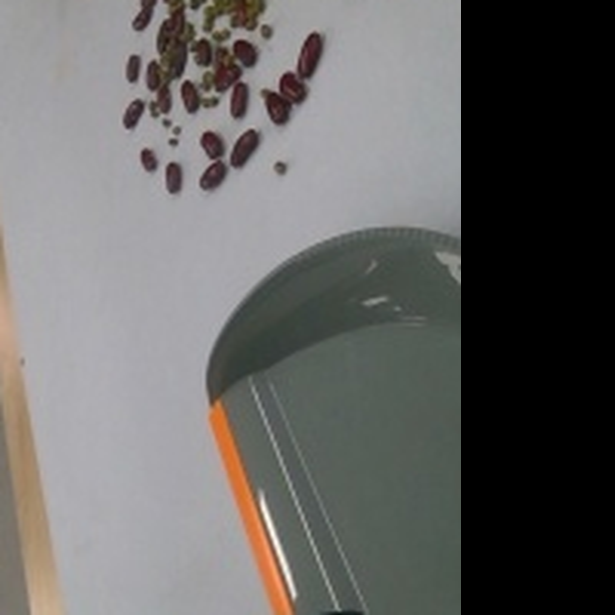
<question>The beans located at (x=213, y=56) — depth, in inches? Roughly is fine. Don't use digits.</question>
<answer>Twelve inches</answer>
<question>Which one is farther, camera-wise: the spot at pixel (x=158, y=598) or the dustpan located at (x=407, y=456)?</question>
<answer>The spot at pixel (x=158, y=598)</answer>
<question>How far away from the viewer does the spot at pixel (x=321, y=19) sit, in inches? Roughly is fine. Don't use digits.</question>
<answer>Ten inches</answer>
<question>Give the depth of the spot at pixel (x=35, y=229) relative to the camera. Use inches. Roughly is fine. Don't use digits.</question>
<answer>Nineteen inches</answer>
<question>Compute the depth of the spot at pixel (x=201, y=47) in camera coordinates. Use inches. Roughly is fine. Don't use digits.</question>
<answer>Twelve inches</answer>
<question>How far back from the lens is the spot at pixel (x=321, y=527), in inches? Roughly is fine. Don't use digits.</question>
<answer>Eight inches</answer>
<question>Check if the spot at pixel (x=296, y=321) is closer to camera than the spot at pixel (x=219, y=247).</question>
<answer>Yes</answer>
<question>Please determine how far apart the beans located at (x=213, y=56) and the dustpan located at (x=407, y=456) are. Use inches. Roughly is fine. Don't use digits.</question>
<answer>Eight inches</answer>
